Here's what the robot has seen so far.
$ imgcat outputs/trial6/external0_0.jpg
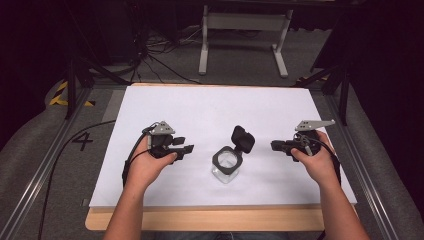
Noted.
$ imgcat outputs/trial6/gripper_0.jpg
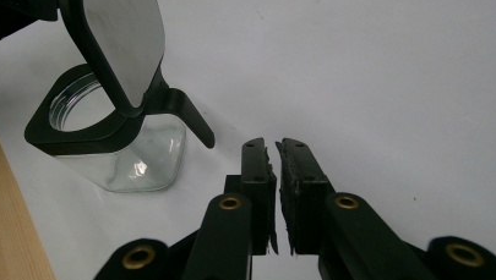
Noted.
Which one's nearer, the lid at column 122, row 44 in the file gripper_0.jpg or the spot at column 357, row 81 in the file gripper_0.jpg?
The lid at column 122, row 44 in the file gripper_0.jpg.
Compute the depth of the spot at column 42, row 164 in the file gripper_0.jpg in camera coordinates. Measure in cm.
About 26.2 cm.
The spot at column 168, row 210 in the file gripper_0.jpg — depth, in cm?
About 21.2 cm.
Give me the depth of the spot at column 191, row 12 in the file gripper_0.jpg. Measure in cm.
About 36.6 cm.
